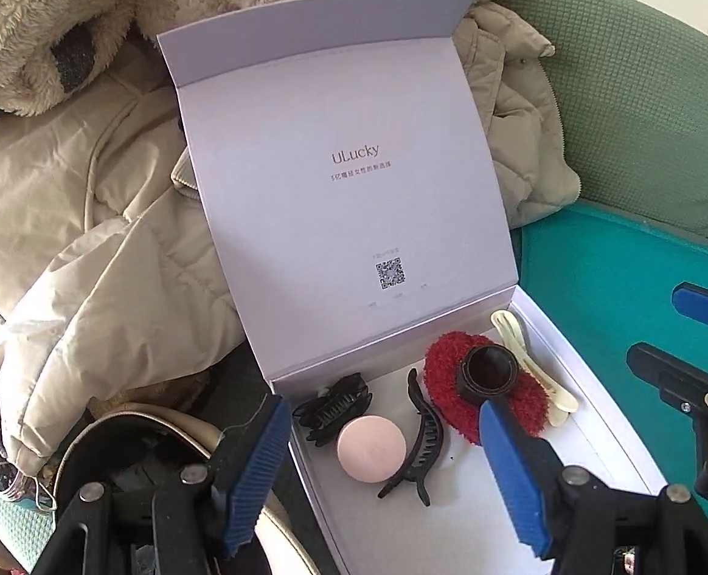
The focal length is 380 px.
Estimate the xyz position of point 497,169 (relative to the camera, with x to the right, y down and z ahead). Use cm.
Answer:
(15.1, -12.8, 36.5)

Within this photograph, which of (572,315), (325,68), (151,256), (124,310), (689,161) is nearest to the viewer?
(124,310)

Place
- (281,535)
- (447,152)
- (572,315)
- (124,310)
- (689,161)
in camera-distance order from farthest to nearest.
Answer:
(689,161)
(572,315)
(447,152)
(124,310)
(281,535)

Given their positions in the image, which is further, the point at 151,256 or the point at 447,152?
the point at 447,152

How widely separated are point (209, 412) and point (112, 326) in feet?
0.50

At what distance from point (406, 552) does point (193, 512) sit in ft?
0.74

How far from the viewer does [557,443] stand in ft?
0.84

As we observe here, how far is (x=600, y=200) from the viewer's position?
50.2cm

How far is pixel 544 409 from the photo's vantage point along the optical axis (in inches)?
9.48

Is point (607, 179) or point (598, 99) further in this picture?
point (607, 179)

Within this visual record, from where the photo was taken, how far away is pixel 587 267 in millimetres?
389

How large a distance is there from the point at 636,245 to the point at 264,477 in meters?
0.54

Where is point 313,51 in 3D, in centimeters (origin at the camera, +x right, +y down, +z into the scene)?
(-3.4, -17.7, 24.0)

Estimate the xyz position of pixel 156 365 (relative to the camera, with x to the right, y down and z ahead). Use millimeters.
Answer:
(-130, 50, 217)

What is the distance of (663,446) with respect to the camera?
0.24 meters

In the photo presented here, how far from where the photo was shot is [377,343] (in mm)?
282

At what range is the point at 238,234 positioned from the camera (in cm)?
24.5

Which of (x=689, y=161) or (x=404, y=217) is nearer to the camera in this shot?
(x=404, y=217)

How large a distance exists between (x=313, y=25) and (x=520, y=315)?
290mm

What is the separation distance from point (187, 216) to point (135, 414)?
15.8 centimetres

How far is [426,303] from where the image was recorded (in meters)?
0.28

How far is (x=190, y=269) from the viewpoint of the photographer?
0.780ft

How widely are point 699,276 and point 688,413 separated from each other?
461 millimetres
